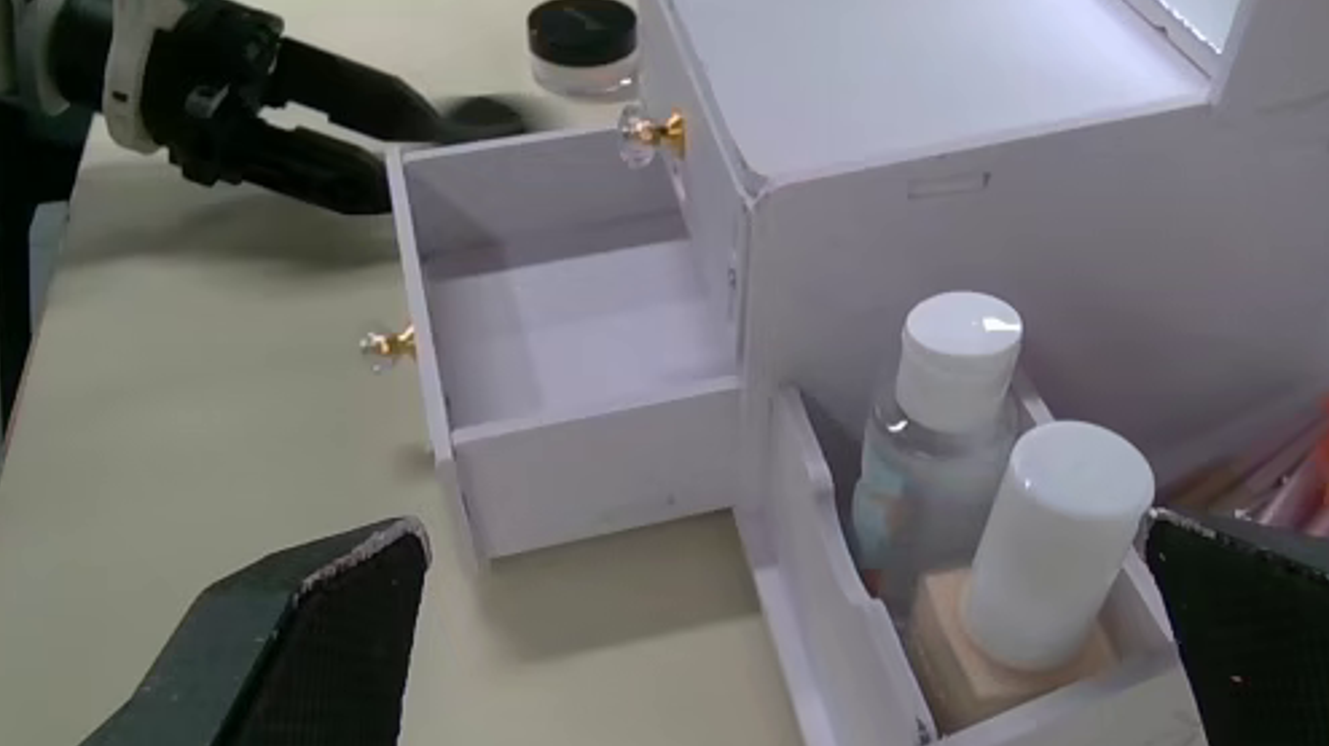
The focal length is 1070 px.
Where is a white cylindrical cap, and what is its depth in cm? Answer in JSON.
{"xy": [1077, 487], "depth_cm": 17.4}
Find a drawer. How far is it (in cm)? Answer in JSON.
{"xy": [575, 352], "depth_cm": 35.1}
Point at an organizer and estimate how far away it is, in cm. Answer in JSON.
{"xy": [911, 100], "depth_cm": 25.6}
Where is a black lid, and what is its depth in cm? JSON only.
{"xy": [570, 30], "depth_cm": 49.4}
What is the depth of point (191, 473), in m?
0.331
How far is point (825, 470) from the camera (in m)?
0.248
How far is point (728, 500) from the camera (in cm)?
31.0
